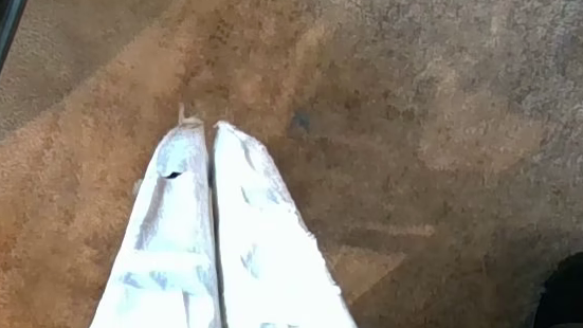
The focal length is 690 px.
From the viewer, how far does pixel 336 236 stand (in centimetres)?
59.2

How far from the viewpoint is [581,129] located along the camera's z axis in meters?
0.613

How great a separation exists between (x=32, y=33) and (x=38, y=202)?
138mm

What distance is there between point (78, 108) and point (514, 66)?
13.69 inches

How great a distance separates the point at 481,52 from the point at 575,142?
10.8cm

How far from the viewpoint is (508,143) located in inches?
23.79

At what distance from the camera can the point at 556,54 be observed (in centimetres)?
59.8

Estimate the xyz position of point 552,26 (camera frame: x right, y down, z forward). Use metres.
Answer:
(0.197, -0.107, 0.593)

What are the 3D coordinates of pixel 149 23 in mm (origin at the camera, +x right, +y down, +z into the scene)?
(-112, -110, 532)

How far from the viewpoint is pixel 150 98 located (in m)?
0.542

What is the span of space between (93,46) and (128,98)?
5.0 cm

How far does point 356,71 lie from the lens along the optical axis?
0.570 metres

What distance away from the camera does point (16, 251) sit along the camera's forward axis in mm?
540

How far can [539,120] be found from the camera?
60.5cm

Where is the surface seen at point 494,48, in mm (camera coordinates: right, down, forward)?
(153, -91, 588)

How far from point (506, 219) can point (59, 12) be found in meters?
0.402

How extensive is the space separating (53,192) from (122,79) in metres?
0.108

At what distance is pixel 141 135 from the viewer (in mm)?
545
